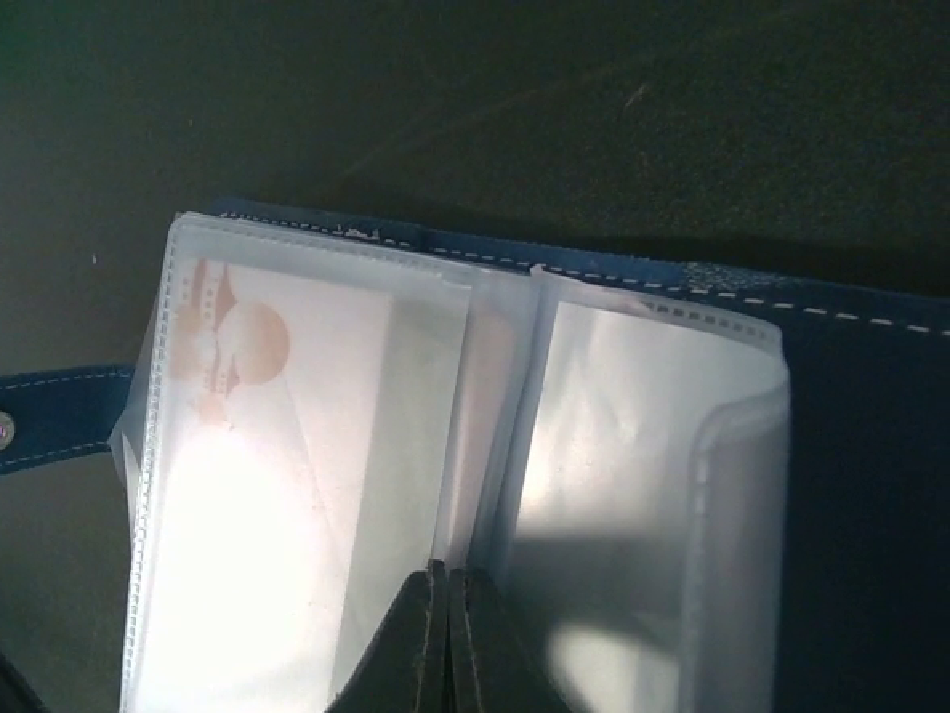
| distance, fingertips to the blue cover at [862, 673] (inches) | 2 |
